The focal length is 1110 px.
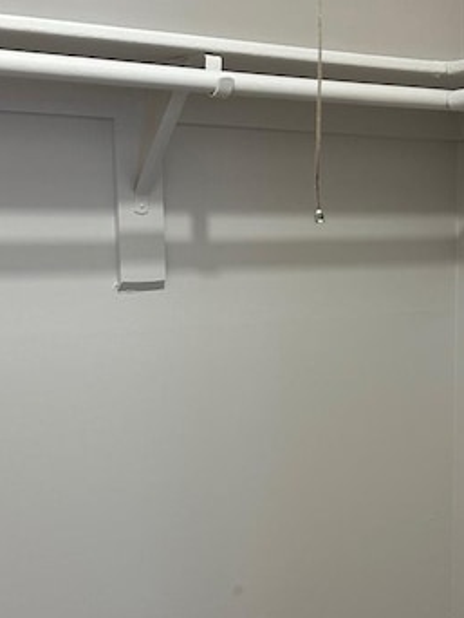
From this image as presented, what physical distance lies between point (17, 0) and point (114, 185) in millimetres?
315

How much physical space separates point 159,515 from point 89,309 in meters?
0.39

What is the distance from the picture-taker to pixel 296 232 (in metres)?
2.07

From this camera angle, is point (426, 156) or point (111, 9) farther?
point (426, 156)

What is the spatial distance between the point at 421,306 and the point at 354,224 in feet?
0.76

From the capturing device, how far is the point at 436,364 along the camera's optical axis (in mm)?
2255

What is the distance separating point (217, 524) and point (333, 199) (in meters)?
0.65

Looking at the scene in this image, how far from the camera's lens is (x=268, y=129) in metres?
2.01

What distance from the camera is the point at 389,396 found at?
2195mm

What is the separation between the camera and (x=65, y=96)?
1818mm

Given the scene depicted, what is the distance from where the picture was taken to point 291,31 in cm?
203

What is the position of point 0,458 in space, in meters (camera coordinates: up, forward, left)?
(-0.24, 1.81, 0.37)

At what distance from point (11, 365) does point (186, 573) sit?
0.50 m

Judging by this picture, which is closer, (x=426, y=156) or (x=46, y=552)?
(x=46, y=552)

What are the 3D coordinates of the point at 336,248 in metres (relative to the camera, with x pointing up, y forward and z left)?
(0.11, 2.12, -0.20)

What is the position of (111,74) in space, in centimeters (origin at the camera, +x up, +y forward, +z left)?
(33, 161, 17)

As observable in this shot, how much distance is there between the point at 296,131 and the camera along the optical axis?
204 centimetres

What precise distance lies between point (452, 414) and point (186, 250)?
71 centimetres

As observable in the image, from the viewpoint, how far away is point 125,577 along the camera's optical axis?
1930 mm

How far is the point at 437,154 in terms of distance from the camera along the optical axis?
2239 mm
